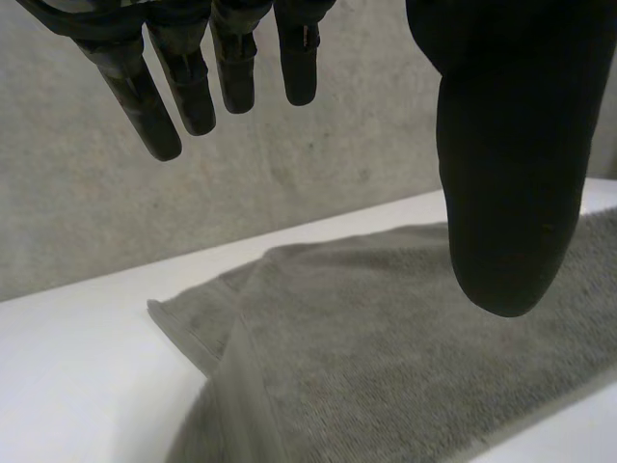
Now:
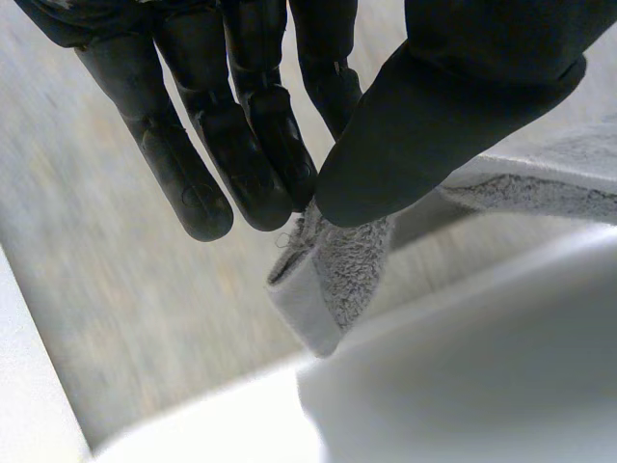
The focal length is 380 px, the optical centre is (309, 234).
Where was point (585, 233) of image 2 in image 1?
[400, 201]
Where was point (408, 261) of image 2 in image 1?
[254, 199]
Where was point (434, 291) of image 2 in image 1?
[272, 227]
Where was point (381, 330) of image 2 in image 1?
[219, 251]
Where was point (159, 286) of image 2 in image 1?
[11, 184]
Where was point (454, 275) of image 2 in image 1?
[291, 216]
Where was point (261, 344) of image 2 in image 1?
[111, 250]
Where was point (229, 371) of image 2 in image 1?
[78, 269]
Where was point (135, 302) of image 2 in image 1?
out of view
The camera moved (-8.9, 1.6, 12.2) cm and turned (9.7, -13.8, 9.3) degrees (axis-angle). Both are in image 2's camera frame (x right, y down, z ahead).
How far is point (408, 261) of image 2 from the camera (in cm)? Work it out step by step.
Match in image 1: (254, 199)
Lens distortion: small
Without the rotation = (254, 199) rotated by (-9.7, 13.8, -9.3) degrees = (346, 265)
Parallax in x = 346 - 408 = -62 px
Pixels from centre = 346 - 309 = 37 px
Depth = (focal length * move right - pixels from centre * move ahead) / parallax = (380 * (-8.9) - 37 * 12.2) / (-62) = (-3382 - 451.4) / (-62) = -3833.4 / (-62) = 61.8 cm
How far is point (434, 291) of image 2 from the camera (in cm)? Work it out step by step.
Match in image 1: (272, 227)
Lens distortion: small
Without the rotation = (272, 227) rotated by (-9.7, 13.8, -9.3) degrees = (369, 291)
Parallax in x = 369 - 434 = -65 px
Pixels from centre = 369 - 309 = 60 px
Depth = (focal length * move right - pixels from centre * move ahead) / parallax = (380 * (-8.9) - 60 * 12.2) / (-65) = (-3382 - 732) / (-65) = -4114 / (-65) = 63.3 cm
